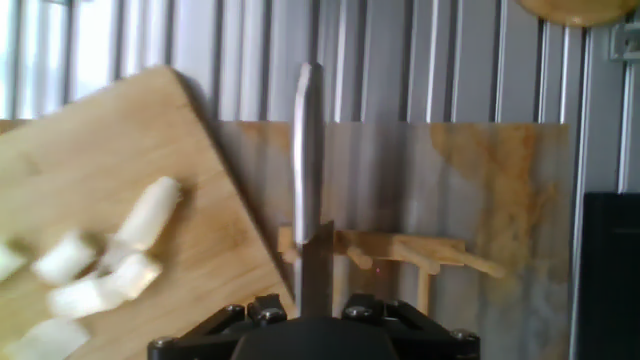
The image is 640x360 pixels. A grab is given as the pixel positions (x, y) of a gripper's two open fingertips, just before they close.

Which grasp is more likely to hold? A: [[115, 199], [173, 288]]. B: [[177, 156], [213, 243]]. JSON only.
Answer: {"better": "A", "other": "slips"}

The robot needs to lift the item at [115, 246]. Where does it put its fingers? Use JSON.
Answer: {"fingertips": [[114, 219], [159, 293]]}

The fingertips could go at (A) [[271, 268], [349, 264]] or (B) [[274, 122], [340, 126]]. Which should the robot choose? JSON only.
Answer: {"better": "B", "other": "off_balance"}

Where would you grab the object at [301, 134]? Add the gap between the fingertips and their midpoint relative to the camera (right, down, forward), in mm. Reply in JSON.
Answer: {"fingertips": [[276, 175], [339, 173]], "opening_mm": 42, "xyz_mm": [-10, -1, 298]}

